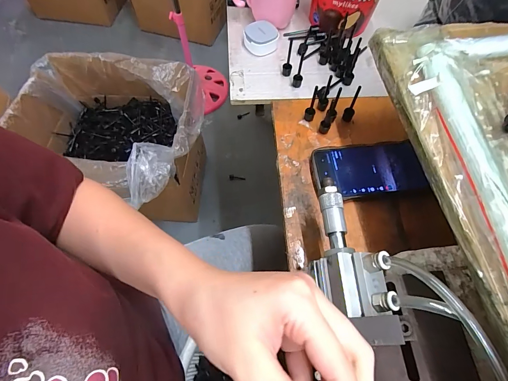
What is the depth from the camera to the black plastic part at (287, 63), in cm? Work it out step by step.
Edges: (290, 39), (286, 77)
True size parallel to the image plane: about 5.9 cm
Size in pixels = sqrt((290 - 286)^2 + (77 - 39)^2) = 38 px
Focal length: about 300 px
Depth = focal length * true size / size in pixels = 300 * 5.9 / 38 = 46.6 cm
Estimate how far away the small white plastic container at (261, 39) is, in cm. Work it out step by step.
Edges: (243, 36), (279, 36)
True size parallel to the image plane: about 6.1 cm
Size in pixels = 279 - 243 = 36 px
Depth = focal length * true size / size in pixels = 300 * 6.1 / 36 = 50.8 cm
